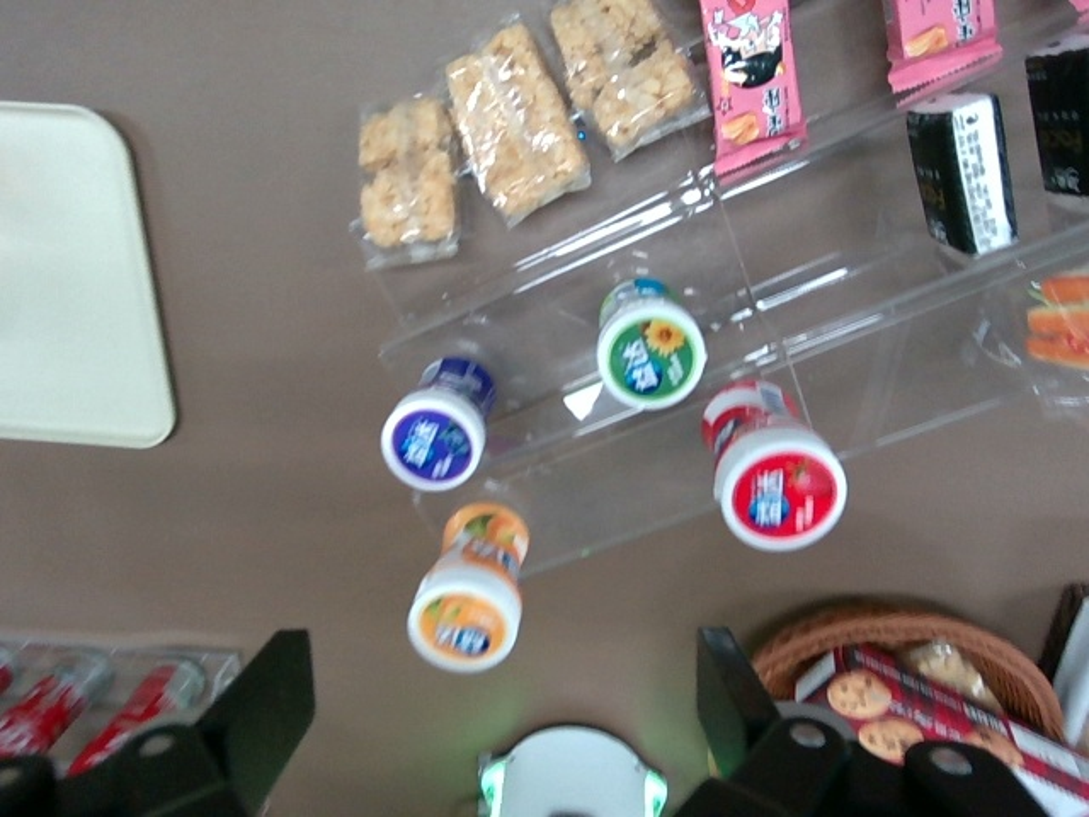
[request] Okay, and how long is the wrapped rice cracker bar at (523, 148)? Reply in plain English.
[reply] Estimated 0.105 meters.
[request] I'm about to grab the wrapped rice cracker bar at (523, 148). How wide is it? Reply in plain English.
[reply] About 0.072 meters across.
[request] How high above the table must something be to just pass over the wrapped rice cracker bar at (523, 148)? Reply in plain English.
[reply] It reaches 0.055 meters.
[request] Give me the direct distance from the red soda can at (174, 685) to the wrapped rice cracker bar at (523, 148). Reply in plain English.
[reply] My estimate is 0.584 meters.
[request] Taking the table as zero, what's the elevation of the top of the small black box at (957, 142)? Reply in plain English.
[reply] Its top is 0.145 meters up.
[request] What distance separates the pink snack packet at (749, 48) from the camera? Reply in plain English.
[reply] Depth: 0.371 meters.
